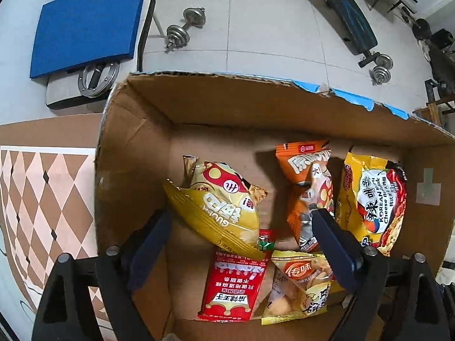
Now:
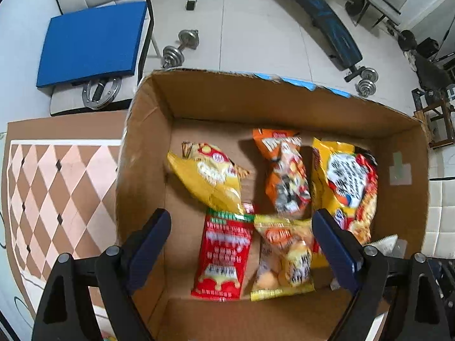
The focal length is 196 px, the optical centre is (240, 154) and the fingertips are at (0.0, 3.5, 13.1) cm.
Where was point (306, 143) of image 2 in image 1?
[335, 154]
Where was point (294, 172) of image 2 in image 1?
[325, 200]
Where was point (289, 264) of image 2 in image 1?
[306, 297]
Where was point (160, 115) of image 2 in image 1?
[151, 127]
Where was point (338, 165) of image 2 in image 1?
[368, 182]
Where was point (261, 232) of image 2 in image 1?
[279, 266]
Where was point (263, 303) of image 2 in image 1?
[274, 326]
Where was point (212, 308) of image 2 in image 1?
[220, 328]
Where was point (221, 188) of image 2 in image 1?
[235, 229]
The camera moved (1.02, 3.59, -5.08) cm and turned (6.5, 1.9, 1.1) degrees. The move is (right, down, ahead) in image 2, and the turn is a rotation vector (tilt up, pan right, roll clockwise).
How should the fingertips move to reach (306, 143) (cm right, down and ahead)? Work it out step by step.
In image 1: (335, 154)
Lens distortion: small
With the camera's turn undone = (335, 154) rotated by (-6.5, -1.9, -1.1) degrees = (328, 174)
Disparity in y = 174 - 143 = 31 px
Pixels from centre = 174 - 154 = 20 px
Depth = (focal length * move down - pixels from centre * move ahead) / disparity = (196 * 3.59 - 20 * (-5.08)) / 31 = (703.64 - (-101.6)) / 31 = 805.24 / 31 = 26.0 cm
Right of the camera: about 9.2 cm
Down from the camera: about -1.5 cm
From the fingertips = (right, down, depth) - fingertips = (9.2, -1.5, 26.0) - (0.0, 3.5, 13.1) = (9.2, -5.0, 12.9) cm
Between the fingers? no
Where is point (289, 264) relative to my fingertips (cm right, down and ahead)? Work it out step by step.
In image 1: (306, 297)
Lens distortion: too large to triangulate
Depth by eye: about 18.5 cm
Right of the camera: about 5.4 cm
Down from the camera: about 12.1 cm
From the fingertips = (right, down, depth) - fingertips = (5.4, 12.1, 18.5) - (0.0, 3.5, 13.1) = (5.4, 8.6, 5.4) cm
Between the fingers? no
